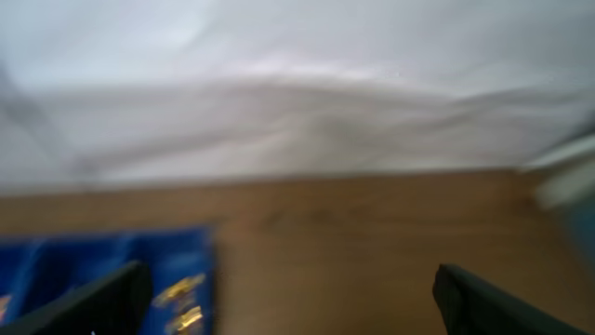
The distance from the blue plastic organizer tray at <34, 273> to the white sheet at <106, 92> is 8.4 inches.
